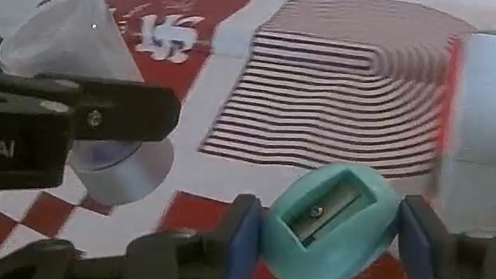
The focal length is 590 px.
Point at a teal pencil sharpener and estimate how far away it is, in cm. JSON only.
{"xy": [333, 222], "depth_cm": 13.4}
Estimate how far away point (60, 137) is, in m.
0.117
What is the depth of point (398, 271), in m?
0.338
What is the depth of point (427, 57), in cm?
46.2
